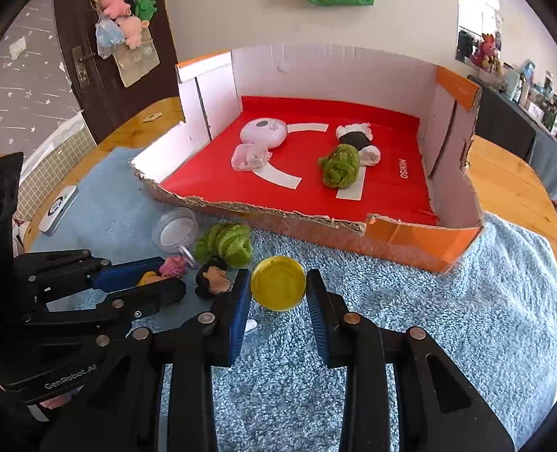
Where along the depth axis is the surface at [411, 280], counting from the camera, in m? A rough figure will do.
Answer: 0.13 m.
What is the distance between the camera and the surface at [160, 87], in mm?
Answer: 1131 mm.
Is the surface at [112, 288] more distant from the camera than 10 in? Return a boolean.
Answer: False
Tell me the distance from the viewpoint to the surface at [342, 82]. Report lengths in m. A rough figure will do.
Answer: 0.23 m.
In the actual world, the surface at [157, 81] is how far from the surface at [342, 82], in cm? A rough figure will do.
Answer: 146 cm.
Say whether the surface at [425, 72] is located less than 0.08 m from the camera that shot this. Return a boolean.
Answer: False
